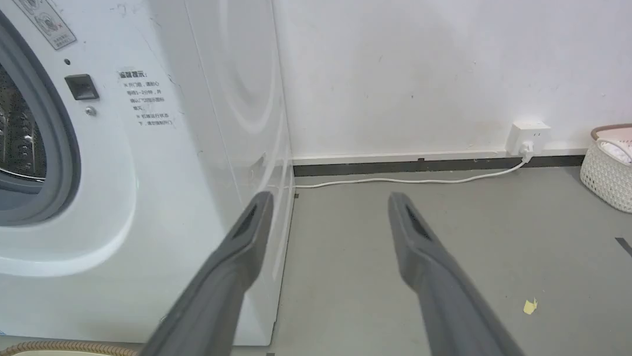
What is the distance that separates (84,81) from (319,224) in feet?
1.922

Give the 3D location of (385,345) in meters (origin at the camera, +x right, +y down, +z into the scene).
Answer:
(0.125, 0.301, 0.502)

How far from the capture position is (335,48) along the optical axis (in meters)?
0.702

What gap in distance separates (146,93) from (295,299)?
0.490 metres

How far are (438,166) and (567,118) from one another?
1.245 feet

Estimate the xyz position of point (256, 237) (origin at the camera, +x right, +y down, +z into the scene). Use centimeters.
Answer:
(-1.8, 1.8, 8.7)

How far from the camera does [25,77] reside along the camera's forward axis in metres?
0.247

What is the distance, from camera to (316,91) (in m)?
0.765

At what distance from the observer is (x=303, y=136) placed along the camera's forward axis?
0.845 m

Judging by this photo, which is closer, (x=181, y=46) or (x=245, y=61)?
(x=181, y=46)

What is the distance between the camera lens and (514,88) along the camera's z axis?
740mm

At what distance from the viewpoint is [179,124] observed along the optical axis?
0.813ft

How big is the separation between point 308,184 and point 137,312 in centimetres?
55.4

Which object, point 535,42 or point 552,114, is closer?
point 535,42

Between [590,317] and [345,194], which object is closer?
[590,317]

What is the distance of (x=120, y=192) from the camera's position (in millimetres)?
319

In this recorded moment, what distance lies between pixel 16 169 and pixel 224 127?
0.386 metres

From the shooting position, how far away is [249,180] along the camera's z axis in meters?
0.406

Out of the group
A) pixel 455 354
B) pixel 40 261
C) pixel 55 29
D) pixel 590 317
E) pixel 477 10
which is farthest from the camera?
pixel 477 10

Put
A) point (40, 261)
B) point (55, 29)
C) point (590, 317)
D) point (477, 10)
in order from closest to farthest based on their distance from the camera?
1. point (55, 29)
2. point (40, 261)
3. point (590, 317)
4. point (477, 10)

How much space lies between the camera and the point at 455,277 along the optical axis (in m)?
0.074

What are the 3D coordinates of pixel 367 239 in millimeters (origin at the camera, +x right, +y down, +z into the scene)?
(126, 152, 702)

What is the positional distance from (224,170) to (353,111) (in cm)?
54.5
